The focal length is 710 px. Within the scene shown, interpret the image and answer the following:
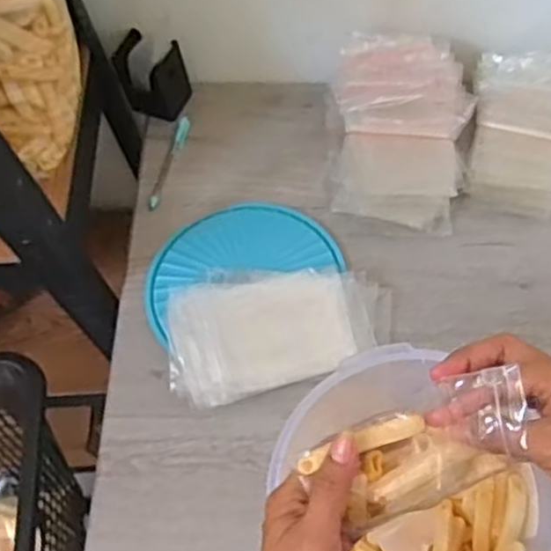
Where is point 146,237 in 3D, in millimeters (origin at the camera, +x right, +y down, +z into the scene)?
(-142, -41, 845)

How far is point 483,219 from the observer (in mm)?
805

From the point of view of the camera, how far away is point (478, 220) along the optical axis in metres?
0.806

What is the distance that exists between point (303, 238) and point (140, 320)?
19.7 centimetres

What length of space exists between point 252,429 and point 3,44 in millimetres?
410

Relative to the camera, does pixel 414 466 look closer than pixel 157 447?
Yes

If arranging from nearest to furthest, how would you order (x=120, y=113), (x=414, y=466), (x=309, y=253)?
(x=414, y=466) → (x=309, y=253) → (x=120, y=113)

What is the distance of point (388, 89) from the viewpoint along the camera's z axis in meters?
0.775

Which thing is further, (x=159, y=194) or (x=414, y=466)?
(x=159, y=194)

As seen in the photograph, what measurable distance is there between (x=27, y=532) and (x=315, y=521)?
16.08 inches

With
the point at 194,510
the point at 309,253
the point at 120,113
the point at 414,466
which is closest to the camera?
the point at 414,466

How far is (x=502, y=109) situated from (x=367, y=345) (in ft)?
1.062

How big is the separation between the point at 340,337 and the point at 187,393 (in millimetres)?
162

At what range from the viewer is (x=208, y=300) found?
728 millimetres

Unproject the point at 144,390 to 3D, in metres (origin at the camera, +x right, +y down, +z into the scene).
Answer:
(-0.131, 0.120, 0.750)

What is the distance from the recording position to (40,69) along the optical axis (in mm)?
717

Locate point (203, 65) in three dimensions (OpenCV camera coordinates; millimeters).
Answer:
(-81, -250, 906)

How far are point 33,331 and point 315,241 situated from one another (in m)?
0.527

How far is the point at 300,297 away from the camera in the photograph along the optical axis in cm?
73.3

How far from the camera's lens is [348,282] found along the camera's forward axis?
749mm

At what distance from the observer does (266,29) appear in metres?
0.861

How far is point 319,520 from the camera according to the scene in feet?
1.209

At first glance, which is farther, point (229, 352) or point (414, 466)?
point (229, 352)
